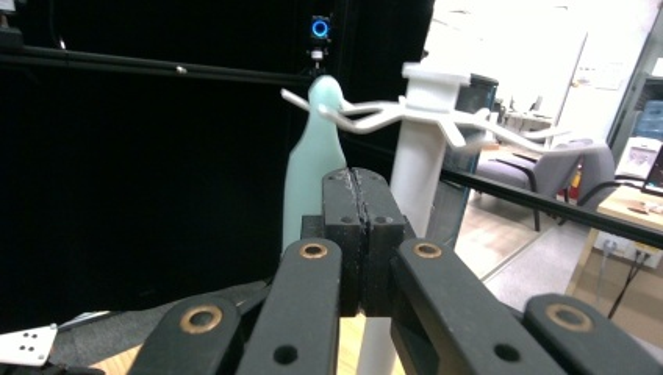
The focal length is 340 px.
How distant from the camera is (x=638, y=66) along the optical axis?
11.453 ft

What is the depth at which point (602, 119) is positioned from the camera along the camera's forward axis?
371.9 cm

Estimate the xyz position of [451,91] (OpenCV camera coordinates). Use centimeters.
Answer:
(4.3, -3.5, 12.2)

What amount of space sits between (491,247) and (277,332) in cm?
269.5

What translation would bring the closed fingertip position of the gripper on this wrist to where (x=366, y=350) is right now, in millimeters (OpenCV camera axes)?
(10, 77, 60)

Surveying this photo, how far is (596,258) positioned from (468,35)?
422.6 centimetres

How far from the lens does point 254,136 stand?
1.27m

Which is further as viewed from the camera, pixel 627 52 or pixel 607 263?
pixel 627 52

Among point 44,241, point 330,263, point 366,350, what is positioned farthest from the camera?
point 44,241

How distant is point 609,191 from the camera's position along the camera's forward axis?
2.75 meters

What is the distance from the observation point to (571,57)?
3857 mm

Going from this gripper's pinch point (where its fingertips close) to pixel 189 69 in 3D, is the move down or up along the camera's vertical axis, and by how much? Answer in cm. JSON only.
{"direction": "up", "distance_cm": 35.1}

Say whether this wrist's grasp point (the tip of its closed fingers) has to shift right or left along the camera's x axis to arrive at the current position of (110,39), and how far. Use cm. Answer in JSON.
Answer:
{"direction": "left", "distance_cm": 57.9}

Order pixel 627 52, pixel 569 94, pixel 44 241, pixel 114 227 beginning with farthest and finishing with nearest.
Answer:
pixel 569 94 → pixel 627 52 → pixel 114 227 → pixel 44 241

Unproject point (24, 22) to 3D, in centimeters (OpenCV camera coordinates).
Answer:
(-68.2, -36.7, 75.5)

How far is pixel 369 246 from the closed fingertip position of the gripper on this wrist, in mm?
31

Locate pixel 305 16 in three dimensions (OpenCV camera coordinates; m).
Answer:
(-0.091, -0.629, 1.246)

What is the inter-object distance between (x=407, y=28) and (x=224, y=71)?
65.4 centimetres

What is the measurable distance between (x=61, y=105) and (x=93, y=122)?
0.08m

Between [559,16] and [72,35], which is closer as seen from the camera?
[72,35]

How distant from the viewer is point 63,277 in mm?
1010

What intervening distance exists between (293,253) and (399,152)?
0.255 feet

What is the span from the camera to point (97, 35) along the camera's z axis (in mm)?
853

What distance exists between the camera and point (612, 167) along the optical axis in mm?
2703

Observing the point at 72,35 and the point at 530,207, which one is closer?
the point at 72,35

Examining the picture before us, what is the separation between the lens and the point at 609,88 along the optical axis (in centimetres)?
364.6

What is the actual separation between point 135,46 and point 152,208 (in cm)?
49.8
